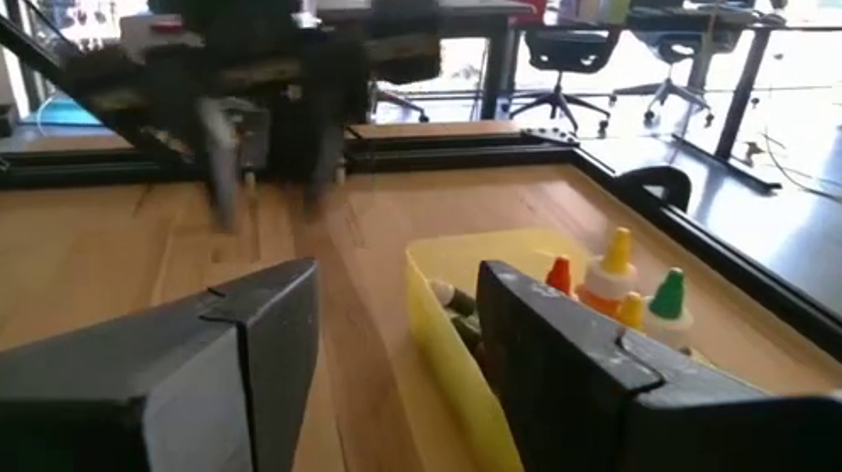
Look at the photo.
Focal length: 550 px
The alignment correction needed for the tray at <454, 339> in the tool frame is 1.8 in to the right and 5.4 in down.
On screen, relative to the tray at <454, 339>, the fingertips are higher.
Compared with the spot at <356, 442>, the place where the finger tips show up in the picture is higher.
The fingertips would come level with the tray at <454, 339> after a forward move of 6.7 in.
